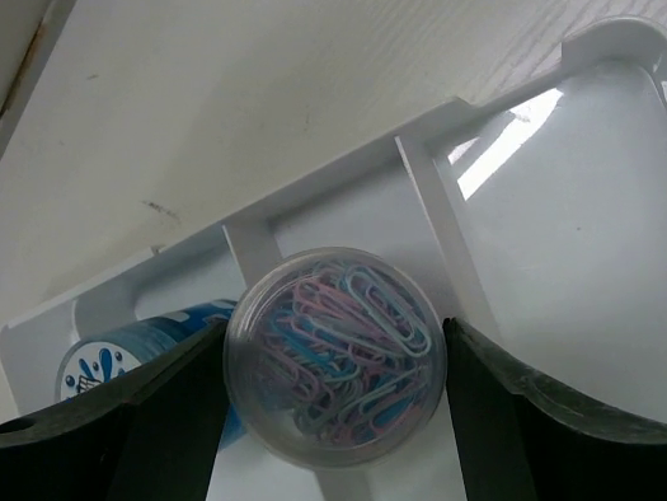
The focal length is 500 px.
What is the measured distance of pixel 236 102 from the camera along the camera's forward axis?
24.0 cm

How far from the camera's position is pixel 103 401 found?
0.287ft

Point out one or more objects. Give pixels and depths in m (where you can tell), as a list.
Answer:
- round clear paper-clip box (334,373)
- blue tub (112,356): 0.182 m
- white tray (582,261): 0.173 m

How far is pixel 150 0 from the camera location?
26.0 cm

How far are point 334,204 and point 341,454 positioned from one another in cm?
11.1

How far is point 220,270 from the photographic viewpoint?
248mm

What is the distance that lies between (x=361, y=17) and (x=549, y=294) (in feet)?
0.44

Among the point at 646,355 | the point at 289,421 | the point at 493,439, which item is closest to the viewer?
the point at 493,439

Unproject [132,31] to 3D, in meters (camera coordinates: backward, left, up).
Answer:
(-0.268, 0.105, 0.114)

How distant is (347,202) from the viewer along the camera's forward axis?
0.21 metres

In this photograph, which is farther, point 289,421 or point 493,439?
point 289,421

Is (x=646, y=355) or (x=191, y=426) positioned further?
(x=646, y=355)

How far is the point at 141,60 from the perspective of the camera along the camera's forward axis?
0.874 feet

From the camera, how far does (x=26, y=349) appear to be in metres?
0.27

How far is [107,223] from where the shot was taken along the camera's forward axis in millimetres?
288

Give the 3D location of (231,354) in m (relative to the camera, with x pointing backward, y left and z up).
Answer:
(-0.138, 0.028, -0.028)

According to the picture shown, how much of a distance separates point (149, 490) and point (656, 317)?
0.16 metres

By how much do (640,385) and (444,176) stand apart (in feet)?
0.34
